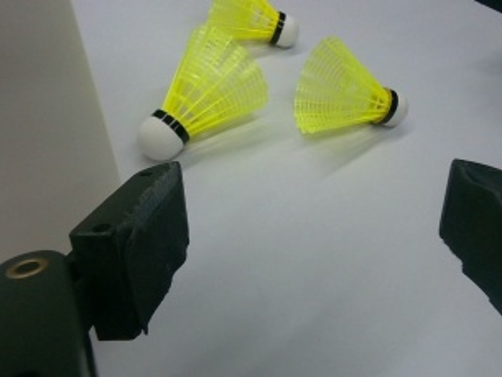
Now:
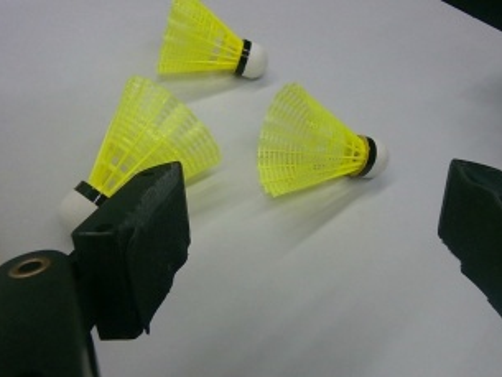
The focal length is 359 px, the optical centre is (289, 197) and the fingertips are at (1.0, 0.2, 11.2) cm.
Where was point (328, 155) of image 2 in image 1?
[356, 101]
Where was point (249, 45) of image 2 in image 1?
[284, 16]
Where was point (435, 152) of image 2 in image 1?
[448, 110]
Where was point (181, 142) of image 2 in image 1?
[239, 79]
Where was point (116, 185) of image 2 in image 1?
[185, 112]
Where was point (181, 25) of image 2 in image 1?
out of view
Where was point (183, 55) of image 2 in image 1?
[229, 22]
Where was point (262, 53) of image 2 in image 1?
[294, 24]
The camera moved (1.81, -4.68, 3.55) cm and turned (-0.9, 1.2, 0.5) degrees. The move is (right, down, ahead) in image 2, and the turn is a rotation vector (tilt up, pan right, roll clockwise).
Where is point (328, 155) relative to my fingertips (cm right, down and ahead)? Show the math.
Same point in image 1: (356, 101)
Lens distortion: small
With the camera's turn undone = (356, 101) rotated by (0.9, -1.2, -0.5) degrees = (348, 95)
Disparity in y = 95 - 155 = -60 px
Pixels from centre = 95 - 197 = -102 px
Depth = (focal length * move down - pixels from centre * move ahead) / disparity = (359 * (-4.68) - (-102) * 3.55) / (-60) = (-1680.12 - (-362.1)) / (-60) = -1318.02 / (-60) = 22.0 cm
Right of the camera = (x - centre x) * depth / focal length = (328 - 289) * 22.0 / 359 = 2.4 cm
Down from the camera = (y - centre y) * depth / focal length = (155 - 197) * 22.0 / 359 = -2.6 cm
Offset = (right, down, depth) - fingertips = (2.4, -2.6, 22.0) - (1.0, 0.2, 11.2) = (1.4, -2.8, 10.8) cm
Would closing now pinch that exact spot? no
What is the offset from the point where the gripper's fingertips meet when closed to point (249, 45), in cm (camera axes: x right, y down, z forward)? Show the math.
Same point in image 1: (284, 16)
Lens distortion: small
With the camera's turn undone = (284, 16) rotated by (0.9, -1.2, -0.5) degrees = (275, 9)
Disparity in y = 9 - 45 = -36 px
Pixels from centre = 9 - 197 = -188 px
Depth = (focal length * move down - pixels from centre * move ahead) / disparity = (359 * (-4.68) - (-188) * 3.55) / (-36) = (-1680.12 - (-667.4)) / (-36) = -1012.72 / (-36) = 28.1 cm
Right of the camera = (x - centre x) * depth / focal length = (249 - 289) * 28.1 / 359 = -3.1 cm
Down from the camera = (y - centre y) * depth / focal length = (45 - 197) * 28.1 / 359 = -11.9 cm
Offset = (right, down, depth) - fingertips = (-3.1, -11.9, 28.1) - (1.0, 0.2, 11.2) = (-4.1, -12.1, 16.9) cm
Would closing now pinch that exact spot? no
